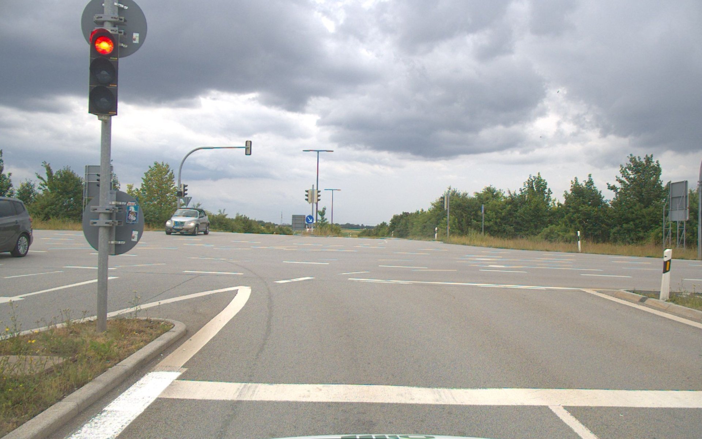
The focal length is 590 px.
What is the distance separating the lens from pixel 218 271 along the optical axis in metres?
14.5

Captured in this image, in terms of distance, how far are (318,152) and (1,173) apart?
23.4 meters

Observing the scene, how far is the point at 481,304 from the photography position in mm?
10700

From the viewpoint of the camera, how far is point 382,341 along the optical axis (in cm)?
738

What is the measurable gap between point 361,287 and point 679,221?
109ft

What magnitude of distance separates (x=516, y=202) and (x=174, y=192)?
1110 inches

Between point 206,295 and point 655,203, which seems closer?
point 206,295

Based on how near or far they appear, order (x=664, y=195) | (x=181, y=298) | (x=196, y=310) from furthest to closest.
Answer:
(x=664, y=195) → (x=181, y=298) → (x=196, y=310)

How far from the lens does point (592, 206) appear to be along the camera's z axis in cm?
4406

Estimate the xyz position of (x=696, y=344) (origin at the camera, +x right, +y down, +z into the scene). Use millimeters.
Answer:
(4339, 1560, 7547)

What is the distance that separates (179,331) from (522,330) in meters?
4.63

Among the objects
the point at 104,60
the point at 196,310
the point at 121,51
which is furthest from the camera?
the point at 196,310

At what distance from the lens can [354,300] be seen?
1051cm

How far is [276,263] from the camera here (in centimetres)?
1736

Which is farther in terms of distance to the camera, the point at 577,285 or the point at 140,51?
the point at 577,285

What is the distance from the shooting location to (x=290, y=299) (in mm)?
10441

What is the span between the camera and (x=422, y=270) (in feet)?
54.5

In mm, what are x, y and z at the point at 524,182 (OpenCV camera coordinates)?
(13439, -2542, 47339)

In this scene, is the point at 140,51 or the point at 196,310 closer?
the point at 140,51

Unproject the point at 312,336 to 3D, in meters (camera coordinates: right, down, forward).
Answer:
(-0.56, 1.46, 7.48)

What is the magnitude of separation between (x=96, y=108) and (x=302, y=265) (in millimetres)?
10985

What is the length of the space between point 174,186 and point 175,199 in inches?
56.3

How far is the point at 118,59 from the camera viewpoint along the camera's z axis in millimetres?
6667
